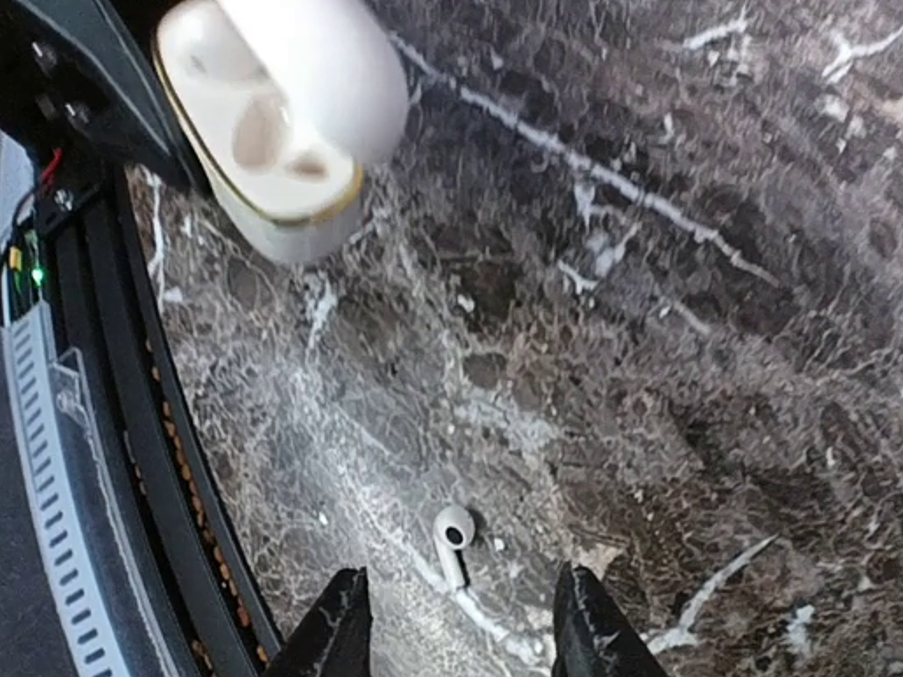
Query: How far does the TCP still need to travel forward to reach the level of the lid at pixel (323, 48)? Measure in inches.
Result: Roughly 0.8 in.
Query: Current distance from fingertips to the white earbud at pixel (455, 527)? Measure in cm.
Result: Roughly 10.6 cm.
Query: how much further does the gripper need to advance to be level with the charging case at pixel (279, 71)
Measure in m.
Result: Roughly 0.022 m.
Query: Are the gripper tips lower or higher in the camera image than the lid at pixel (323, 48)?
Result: Lower.
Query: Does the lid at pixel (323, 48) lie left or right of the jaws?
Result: Left.
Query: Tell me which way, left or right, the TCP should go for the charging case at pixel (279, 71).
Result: Left.
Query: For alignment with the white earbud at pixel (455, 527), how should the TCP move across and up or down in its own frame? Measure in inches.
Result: Left: 0.1 in, down: 2.7 in.
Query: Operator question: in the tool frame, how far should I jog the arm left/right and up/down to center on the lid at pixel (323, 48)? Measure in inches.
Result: Left: 0.8 in, up: 3.3 in.
